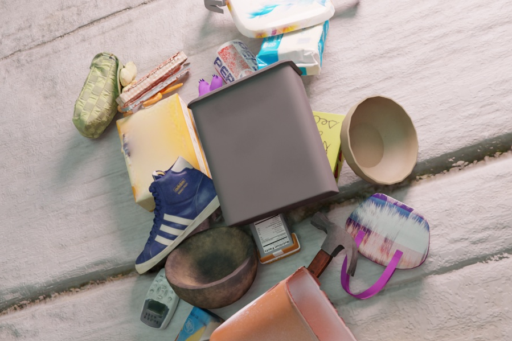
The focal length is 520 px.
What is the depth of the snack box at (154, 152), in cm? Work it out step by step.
Edges: (121, 118), (152, 211)
Actual size ≈ 19.5 cm
Apparent size = √((152 − 121)² + (211 − 118)²) = 98 px
Depth = focal length × actual size ÷ apparent size = 520 × 19.5 ÷ 98 = 103.5 cm
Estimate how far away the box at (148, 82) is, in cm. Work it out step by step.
Edges: (117, 104), (187, 58)
Actual size ≈ 17.2 cm
Apparent size = √((187 − 117)² + (104 − 58)²) = 84 px
Depth = focal length × actual size ÷ apparent size = 520 × 17.2 ÷ 84 = 106.5 cm
